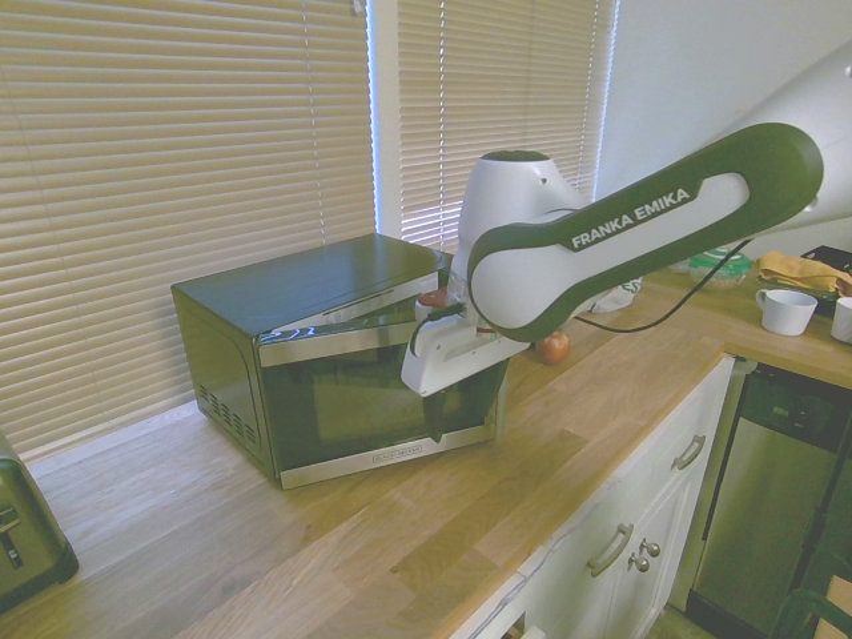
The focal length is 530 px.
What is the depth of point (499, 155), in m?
0.51
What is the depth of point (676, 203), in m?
0.34
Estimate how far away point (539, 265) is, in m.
0.40
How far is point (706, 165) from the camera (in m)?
0.33
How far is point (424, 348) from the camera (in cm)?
55.0
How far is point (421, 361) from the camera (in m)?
0.55
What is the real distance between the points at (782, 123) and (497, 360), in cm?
38.9
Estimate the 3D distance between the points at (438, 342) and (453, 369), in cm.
5.4
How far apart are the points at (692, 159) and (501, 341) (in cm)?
33.1
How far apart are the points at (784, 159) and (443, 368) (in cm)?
35.8
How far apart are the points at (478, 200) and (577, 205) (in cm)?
9.2
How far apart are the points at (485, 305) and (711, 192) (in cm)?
17.9
